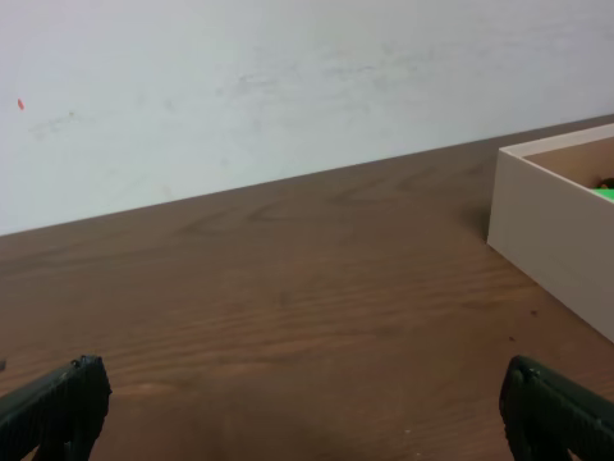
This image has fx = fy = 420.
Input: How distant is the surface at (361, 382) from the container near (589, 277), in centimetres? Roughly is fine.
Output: 19 centimetres
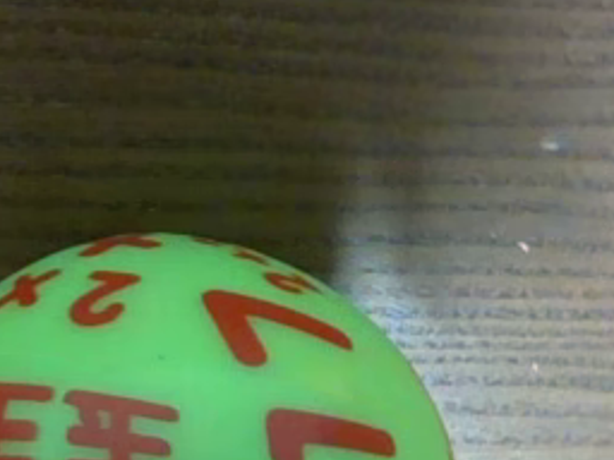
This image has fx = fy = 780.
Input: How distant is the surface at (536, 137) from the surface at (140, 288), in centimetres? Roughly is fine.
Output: 7 centimetres
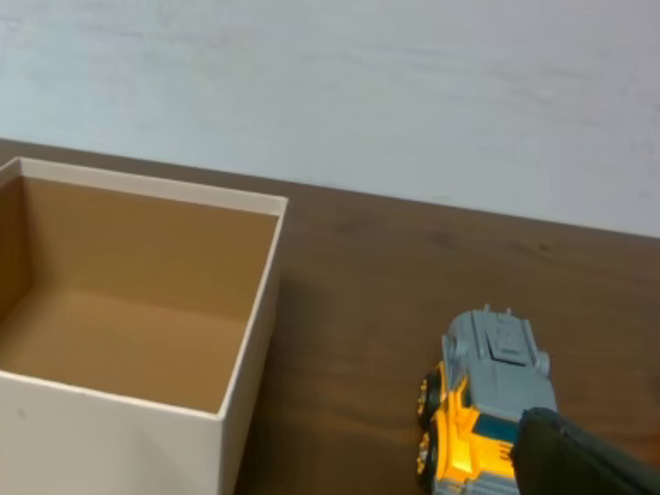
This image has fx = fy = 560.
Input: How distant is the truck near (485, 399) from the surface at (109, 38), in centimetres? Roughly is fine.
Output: 50 centimetres
